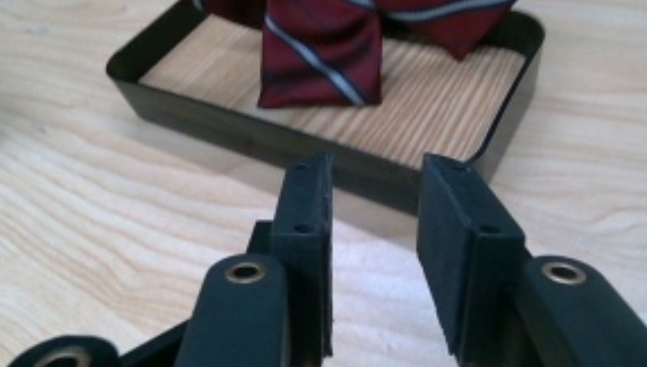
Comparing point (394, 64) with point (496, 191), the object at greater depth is point (394, 64).
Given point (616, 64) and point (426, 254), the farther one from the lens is point (616, 64).
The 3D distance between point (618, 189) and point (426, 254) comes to 12.0 cm.
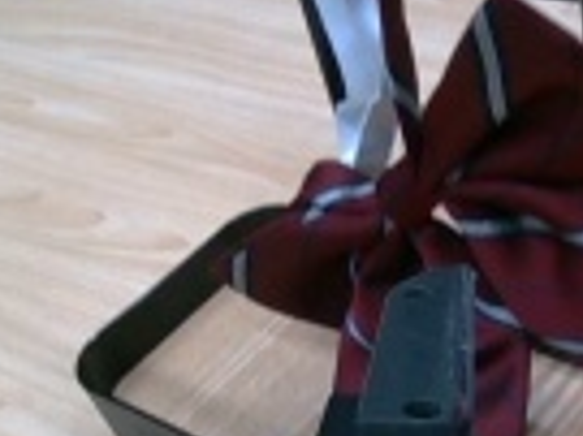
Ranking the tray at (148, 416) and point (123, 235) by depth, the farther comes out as point (123, 235).
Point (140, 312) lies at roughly 32.5 cm from the camera.
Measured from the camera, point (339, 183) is 25.8 cm away.
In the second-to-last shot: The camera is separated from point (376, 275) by 17.9 cm.
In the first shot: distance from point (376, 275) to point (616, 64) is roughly 14.7 cm
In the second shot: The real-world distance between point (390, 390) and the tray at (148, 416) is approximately 21.4 cm.
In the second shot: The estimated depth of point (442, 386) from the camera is 7.7 cm.
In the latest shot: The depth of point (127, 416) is 29.2 cm.
